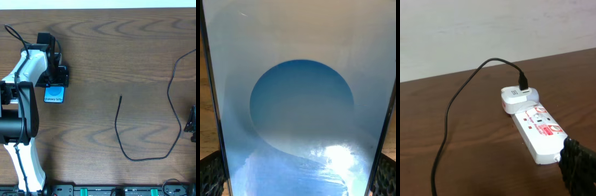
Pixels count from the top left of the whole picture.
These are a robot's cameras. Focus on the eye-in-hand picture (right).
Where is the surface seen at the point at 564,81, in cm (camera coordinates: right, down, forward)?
(17.1, -4.4, 49.9)

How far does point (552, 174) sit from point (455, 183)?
141 millimetres

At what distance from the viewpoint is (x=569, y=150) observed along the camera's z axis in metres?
0.091

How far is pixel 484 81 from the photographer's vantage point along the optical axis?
20.93 inches

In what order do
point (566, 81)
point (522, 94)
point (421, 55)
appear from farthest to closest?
point (421, 55) → point (566, 81) → point (522, 94)

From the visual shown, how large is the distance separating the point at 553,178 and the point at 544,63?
42.0 centimetres

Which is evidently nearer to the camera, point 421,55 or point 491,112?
point 491,112

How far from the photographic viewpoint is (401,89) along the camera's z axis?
0.527 metres

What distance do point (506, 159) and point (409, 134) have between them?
0.210m

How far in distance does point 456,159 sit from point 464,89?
0.807ft

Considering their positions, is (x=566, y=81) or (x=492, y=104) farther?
(x=566, y=81)

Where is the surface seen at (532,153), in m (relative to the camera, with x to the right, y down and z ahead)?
(0.053, 0.089, 0.294)

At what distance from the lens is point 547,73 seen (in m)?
0.544

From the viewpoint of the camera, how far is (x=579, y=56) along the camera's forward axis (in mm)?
635

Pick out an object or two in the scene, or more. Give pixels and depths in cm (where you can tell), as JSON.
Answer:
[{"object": "white adapter", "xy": [518, 98], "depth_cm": 34.1}, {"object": "cable", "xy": [446, 132]}, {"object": "socket", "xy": [536, 128], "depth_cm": 31.1}]

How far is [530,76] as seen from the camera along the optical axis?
0.539m

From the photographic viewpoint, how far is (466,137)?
13.30 inches

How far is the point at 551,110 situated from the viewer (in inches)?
15.55
